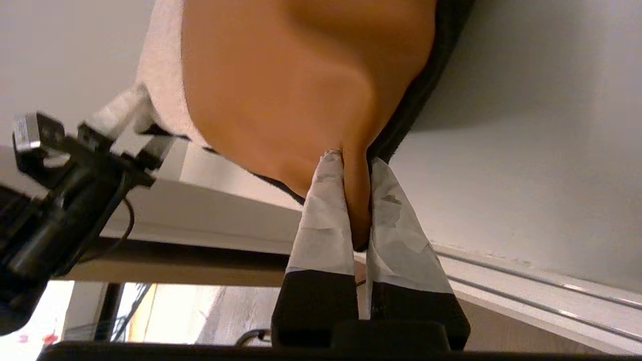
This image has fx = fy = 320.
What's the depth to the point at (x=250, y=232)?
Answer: 0.73m
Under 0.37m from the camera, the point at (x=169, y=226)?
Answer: No
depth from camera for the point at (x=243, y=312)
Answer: 1.39m
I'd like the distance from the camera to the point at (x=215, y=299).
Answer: 1.66m
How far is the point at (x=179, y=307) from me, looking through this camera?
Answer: 2.07m
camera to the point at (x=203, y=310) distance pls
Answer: 1.75m
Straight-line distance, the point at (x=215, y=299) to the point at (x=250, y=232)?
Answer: 1.12m
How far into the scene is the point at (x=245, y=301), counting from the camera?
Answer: 1.40m
